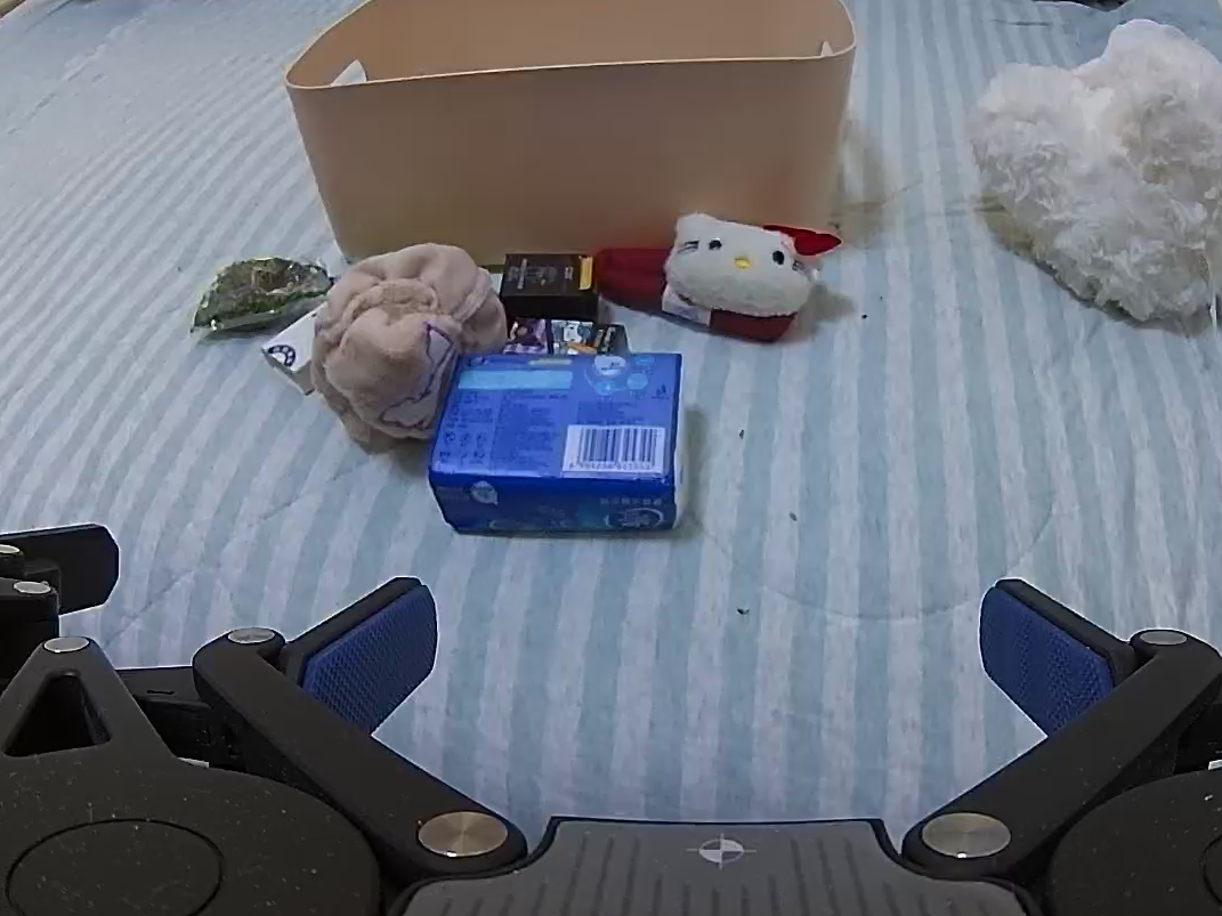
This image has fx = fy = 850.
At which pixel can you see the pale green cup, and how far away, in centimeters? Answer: I don't see the pale green cup anywhere in the frame.
Point to the tan oval plastic bin, then give the depth in centimeters. Answer: (572, 127), 38 cm
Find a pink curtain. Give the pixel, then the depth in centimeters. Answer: No pink curtain in view, so I can't say.
How wide should I open the fingers to get around the blue rectangular carton? (Unit: centimeters) Answer: Around 10 cm across.
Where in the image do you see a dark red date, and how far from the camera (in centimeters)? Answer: I can't tell, because I don't see any dark red date.
Camera distance of the green foil packet? (Unit: centimeters) Answer: 40 cm from the camera.
Find a beige crumpled plush cloth. Give the pixel, then the depth in centimeters. Answer: (401, 338), 30 cm
